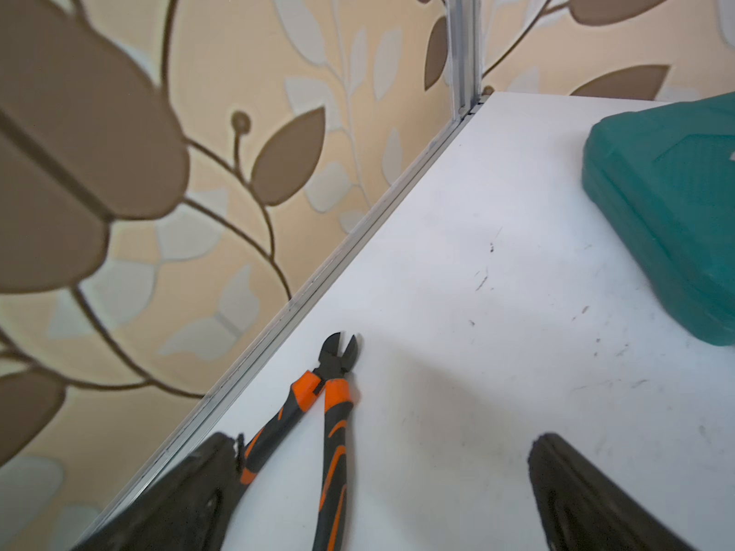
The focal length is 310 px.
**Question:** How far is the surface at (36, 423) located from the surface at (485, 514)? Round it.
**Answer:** 30 centimeters.

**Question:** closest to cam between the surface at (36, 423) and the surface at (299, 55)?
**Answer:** The surface at (36, 423).

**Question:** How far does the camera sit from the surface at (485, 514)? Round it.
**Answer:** 17 centimeters.

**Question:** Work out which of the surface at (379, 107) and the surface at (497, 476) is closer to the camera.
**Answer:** The surface at (497, 476).

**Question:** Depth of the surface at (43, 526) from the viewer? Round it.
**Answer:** 25 centimeters.

